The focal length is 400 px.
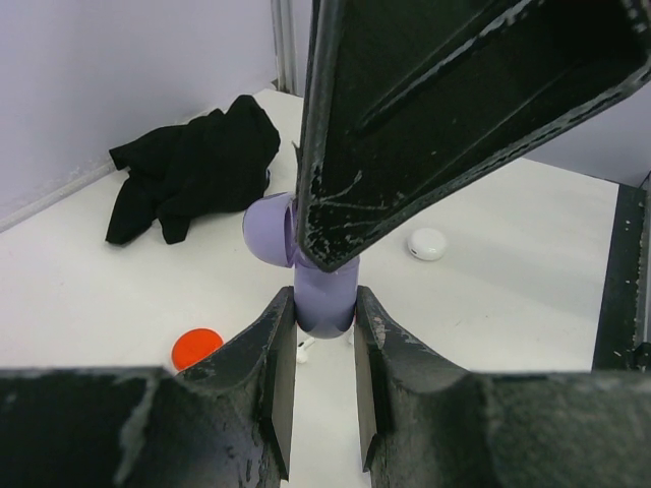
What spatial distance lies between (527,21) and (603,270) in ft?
1.669

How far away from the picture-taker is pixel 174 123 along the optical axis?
715 millimetres

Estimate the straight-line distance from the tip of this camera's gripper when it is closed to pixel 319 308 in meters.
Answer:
0.031

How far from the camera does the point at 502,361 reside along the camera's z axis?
390mm

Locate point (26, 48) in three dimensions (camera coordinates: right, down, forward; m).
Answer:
(-0.375, -0.240, 0.483)

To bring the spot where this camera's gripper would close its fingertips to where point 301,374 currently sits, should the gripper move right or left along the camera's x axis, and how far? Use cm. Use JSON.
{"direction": "left", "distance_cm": 2.6}

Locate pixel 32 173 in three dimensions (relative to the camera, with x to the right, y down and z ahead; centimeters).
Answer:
(-41.2, -9.6, 54.0)

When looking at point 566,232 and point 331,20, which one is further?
point 566,232

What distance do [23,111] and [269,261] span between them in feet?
1.845

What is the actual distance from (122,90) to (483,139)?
2.190ft

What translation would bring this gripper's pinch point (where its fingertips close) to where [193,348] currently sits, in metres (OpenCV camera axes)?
(-0.131, 0.082, 0.232)

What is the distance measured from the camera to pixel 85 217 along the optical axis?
1.813 ft

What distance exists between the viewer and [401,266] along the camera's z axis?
483mm

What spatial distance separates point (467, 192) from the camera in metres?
0.593

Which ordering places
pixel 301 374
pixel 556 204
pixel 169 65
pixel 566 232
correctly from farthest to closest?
pixel 169 65 > pixel 556 204 > pixel 566 232 > pixel 301 374

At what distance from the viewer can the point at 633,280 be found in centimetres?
47.3

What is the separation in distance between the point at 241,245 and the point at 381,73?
1.486 feet

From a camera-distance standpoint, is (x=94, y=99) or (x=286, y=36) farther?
(x=286, y=36)

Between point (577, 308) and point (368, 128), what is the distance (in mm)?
453

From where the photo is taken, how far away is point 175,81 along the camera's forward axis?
0.684m

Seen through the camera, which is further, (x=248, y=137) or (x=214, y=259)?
(x=248, y=137)

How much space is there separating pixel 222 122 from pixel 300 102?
0.316m

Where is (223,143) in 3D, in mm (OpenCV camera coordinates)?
(-145, -133, 529)

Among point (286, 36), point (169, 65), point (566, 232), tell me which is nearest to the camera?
point (566, 232)

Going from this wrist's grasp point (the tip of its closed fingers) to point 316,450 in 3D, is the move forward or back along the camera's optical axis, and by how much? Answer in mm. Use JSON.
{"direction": "forward", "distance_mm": 180}

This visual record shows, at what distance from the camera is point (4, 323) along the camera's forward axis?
16.54 inches

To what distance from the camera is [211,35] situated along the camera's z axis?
71.1cm
